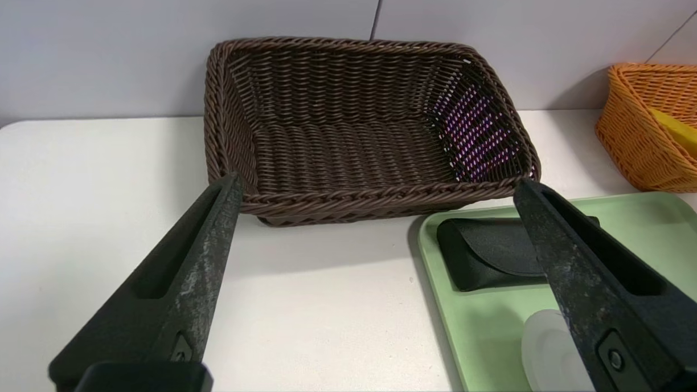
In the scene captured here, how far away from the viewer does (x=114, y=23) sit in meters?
0.333

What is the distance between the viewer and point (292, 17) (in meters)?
0.360

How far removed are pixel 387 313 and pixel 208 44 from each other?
1.041 ft

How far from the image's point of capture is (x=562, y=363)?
0.291 meters

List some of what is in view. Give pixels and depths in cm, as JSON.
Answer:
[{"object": "brown basket", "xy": [360, 201], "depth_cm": 29.0}]

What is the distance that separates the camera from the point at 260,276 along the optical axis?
1.132 ft

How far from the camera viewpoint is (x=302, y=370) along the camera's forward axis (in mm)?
305

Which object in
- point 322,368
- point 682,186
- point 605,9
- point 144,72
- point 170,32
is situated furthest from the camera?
point 682,186

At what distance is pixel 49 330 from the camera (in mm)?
295

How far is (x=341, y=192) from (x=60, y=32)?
297 mm

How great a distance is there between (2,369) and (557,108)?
69.6 centimetres

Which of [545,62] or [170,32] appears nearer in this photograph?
[170,32]

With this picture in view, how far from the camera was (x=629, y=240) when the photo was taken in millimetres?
432

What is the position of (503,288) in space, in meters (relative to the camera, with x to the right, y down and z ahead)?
(0.158, 0.094, 0.373)

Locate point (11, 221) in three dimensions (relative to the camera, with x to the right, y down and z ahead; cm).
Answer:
(-31.4, 2.4, 33.9)

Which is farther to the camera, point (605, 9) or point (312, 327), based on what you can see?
point (605, 9)

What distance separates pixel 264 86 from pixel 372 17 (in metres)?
0.134

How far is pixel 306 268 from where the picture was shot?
357 millimetres
